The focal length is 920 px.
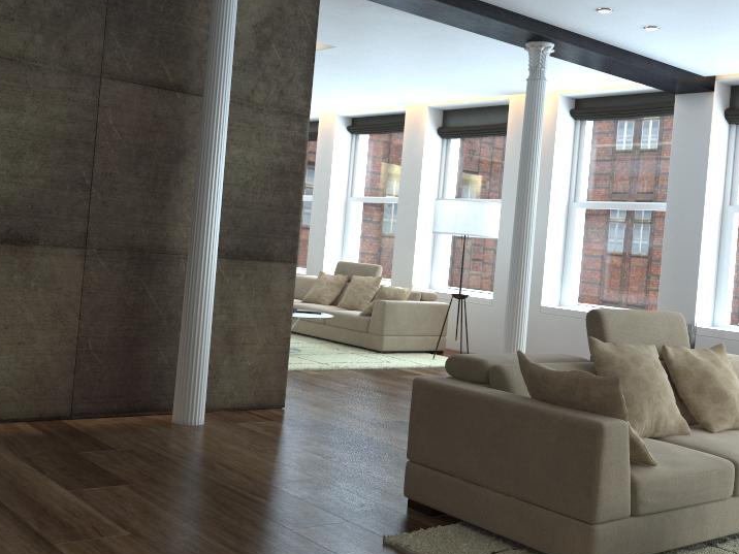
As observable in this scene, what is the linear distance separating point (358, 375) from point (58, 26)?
4304 mm

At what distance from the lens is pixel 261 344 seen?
241 inches

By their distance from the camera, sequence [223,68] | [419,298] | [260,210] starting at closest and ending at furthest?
[223,68], [260,210], [419,298]

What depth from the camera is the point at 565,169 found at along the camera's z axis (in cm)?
1026

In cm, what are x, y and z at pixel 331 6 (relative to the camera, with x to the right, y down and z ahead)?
(-29, -211, 706)

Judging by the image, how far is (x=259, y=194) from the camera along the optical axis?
5998mm

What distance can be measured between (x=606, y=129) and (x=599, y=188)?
0.64 m

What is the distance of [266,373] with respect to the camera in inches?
242

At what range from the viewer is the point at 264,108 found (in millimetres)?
5968

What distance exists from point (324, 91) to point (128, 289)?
6153mm

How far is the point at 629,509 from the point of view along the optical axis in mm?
3562

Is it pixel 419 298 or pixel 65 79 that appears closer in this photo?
pixel 65 79

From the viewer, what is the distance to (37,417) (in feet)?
16.8

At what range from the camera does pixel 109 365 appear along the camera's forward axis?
5.40 meters

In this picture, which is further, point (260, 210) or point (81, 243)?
point (260, 210)

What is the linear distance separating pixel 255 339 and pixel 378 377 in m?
2.38

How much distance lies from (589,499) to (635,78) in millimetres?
5890

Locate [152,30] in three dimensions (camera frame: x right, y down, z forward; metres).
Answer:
(-1.31, -1.48, 5.39)

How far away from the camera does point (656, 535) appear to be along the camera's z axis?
3.70m

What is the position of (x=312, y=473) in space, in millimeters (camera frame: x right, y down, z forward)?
(-289, 980, 4615)

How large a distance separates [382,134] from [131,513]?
9.67 meters

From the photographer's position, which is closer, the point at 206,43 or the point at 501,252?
the point at 206,43

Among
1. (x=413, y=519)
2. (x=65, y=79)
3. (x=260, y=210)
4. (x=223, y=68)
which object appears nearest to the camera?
(x=413, y=519)
